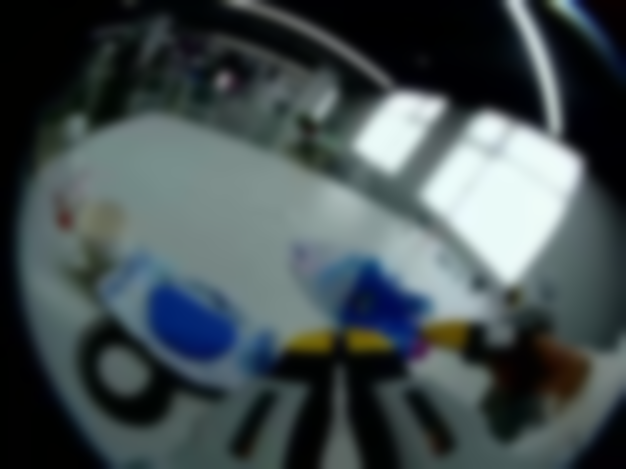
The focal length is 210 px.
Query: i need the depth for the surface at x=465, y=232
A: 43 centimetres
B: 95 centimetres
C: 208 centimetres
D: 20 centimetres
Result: C: 208 centimetres
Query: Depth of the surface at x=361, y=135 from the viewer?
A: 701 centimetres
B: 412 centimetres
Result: B: 412 centimetres
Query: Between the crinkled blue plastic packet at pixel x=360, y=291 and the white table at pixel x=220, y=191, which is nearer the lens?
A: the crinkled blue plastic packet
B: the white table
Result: A: the crinkled blue plastic packet
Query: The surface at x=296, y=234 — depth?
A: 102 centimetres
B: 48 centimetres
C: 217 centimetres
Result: B: 48 centimetres
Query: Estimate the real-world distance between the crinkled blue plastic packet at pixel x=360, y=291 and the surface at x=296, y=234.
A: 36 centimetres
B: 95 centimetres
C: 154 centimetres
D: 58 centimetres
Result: A: 36 centimetres
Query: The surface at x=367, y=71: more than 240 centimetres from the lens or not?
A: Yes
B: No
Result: A: Yes
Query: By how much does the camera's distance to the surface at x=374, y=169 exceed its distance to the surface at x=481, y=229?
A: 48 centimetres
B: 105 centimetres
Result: B: 105 centimetres
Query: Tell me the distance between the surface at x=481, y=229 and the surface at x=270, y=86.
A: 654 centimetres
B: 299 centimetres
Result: B: 299 centimetres
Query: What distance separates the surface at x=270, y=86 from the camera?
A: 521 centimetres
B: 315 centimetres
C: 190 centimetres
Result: C: 190 centimetres
